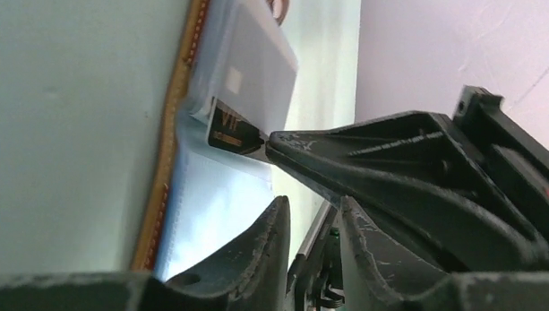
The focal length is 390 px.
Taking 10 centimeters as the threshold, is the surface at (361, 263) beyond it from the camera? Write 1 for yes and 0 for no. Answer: 0
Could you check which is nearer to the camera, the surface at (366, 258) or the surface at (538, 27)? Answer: surface at (366, 258)
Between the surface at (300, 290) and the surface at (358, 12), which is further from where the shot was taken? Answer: surface at (358, 12)
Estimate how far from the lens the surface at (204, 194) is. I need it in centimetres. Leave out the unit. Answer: 14.4
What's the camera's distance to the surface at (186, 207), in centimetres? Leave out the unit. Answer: 13.3
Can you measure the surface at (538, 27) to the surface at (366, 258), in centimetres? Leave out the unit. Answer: 62.6
